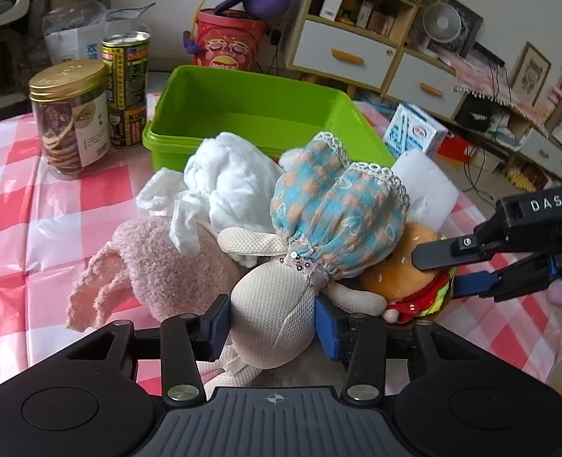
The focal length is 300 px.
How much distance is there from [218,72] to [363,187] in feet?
1.010

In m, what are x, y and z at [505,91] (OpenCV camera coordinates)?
(1.117, -0.679, 1.091)

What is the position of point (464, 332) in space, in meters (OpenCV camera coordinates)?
(0.184, 0.103, 0.251)

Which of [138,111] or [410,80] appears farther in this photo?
[410,80]

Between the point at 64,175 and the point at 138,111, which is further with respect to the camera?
the point at 138,111

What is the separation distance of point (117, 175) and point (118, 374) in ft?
0.893

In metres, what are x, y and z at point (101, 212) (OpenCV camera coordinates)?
(-0.165, -0.015, 0.246)

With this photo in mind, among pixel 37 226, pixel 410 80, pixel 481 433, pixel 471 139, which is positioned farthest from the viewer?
pixel 471 139

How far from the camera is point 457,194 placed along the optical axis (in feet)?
0.856

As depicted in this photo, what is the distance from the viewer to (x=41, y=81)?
192 millimetres

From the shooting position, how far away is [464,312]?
269 mm

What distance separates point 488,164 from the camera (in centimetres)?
133.1

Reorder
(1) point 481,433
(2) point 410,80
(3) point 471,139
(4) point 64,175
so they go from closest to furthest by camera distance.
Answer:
1. (1) point 481,433
2. (4) point 64,175
3. (2) point 410,80
4. (3) point 471,139

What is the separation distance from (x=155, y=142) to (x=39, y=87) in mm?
133

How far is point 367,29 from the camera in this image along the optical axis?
3.189ft

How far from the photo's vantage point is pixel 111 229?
23.8cm

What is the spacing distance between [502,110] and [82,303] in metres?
1.670

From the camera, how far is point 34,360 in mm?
145

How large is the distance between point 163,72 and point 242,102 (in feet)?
3.282

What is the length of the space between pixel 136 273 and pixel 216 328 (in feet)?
0.238

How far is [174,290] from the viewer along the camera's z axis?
160mm

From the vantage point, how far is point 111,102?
0.271m
